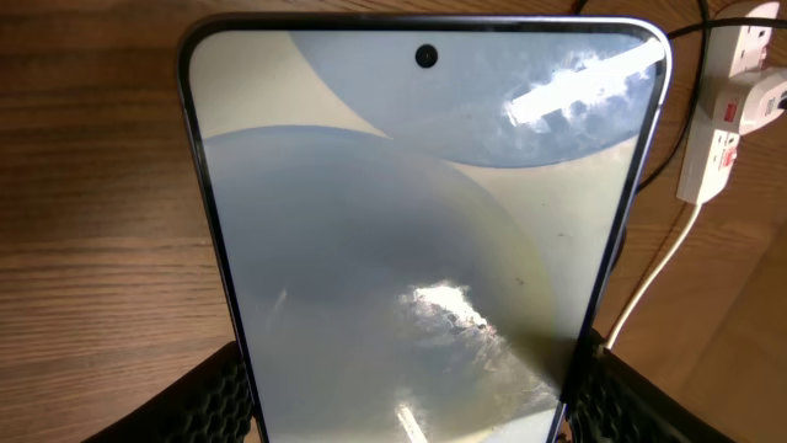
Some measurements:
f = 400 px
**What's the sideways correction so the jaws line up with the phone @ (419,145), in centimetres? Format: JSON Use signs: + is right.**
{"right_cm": 0.5}

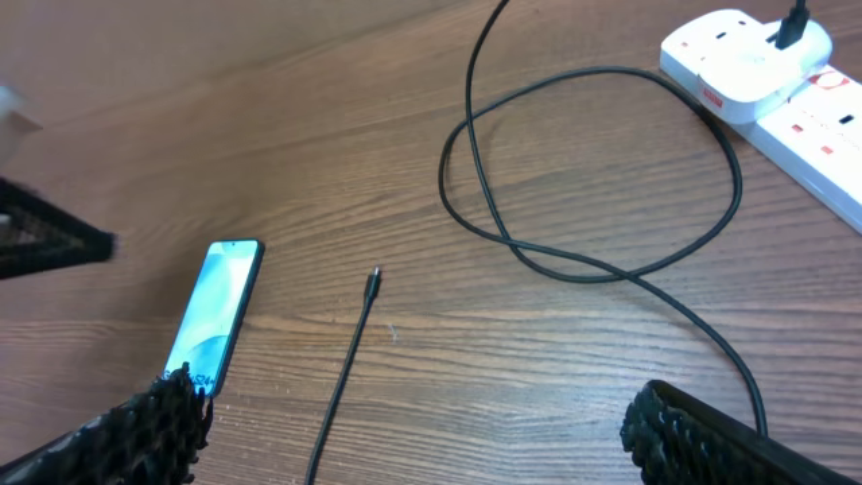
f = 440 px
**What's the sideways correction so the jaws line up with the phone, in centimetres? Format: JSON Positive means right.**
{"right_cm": -21.6}

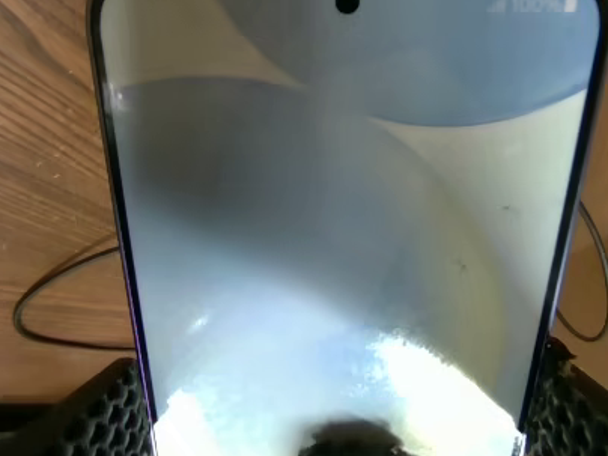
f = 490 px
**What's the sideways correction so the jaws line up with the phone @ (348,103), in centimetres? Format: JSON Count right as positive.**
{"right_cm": 0.5}

